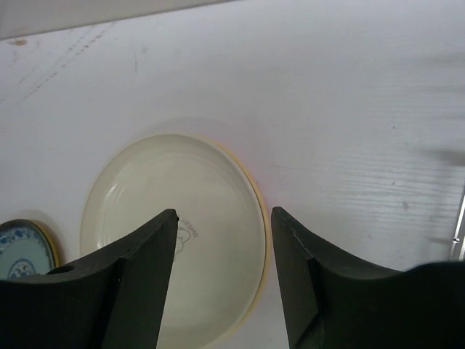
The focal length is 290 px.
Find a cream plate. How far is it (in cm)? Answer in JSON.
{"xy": [182, 172], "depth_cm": 29.9}
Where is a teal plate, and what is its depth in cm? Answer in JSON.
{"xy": [27, 254], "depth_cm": 36.9}
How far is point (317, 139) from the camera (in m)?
0.261
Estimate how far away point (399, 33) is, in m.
0.247
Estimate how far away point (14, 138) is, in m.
0.414
